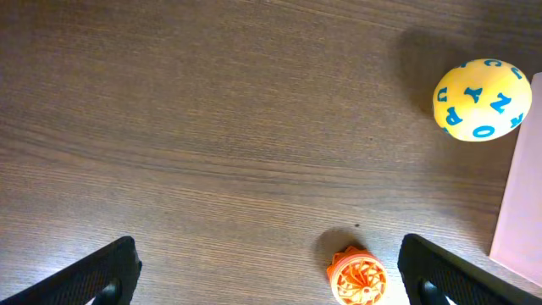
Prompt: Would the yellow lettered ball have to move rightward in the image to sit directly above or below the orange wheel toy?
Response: no

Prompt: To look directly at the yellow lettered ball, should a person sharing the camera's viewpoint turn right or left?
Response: right

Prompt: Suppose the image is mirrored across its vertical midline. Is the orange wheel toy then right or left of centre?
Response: left

